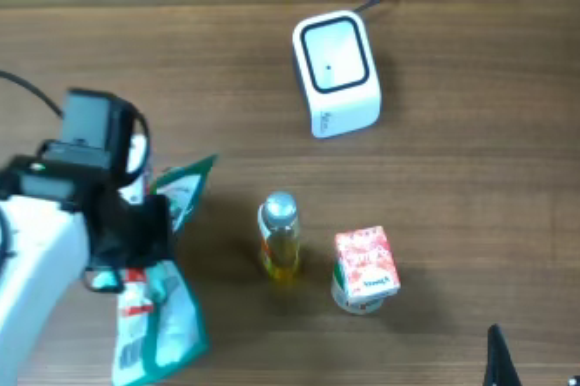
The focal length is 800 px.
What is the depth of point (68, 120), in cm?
63.2
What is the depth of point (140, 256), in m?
0.747
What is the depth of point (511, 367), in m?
0.697
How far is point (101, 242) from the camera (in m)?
0.667
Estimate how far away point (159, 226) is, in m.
0.746
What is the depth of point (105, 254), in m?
0.710
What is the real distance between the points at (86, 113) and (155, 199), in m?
0.133
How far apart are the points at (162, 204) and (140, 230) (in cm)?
3.4
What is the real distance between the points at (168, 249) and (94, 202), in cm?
17.0
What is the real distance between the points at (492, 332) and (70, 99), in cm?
42.1
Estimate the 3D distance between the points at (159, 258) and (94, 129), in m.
0.153
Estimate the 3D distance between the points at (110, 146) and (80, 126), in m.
0.031
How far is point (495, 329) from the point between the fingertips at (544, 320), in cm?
5.2
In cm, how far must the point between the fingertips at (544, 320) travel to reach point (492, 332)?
5.2
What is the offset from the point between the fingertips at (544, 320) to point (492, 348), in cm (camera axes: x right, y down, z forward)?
-5.0, 2.6, -0.6
